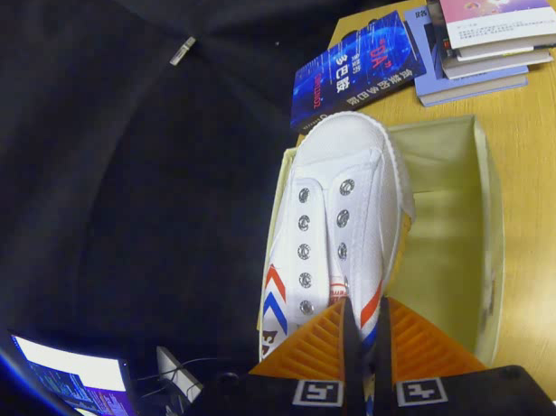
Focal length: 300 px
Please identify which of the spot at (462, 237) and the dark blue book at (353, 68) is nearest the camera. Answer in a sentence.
It's the spot at (462, 237).

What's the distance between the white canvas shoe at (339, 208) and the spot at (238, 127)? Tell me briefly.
Close to 803 millimeters.

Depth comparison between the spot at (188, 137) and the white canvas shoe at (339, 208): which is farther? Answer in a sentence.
My answer is the spot at (188, 137).

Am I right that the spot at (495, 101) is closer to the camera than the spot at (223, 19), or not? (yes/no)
Yes.

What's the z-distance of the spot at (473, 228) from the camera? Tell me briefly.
Somewhere near 291 millimeters.

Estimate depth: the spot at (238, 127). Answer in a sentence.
The spot at (238, 127) sits about 883 millimeters away.

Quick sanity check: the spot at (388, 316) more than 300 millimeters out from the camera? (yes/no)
No.

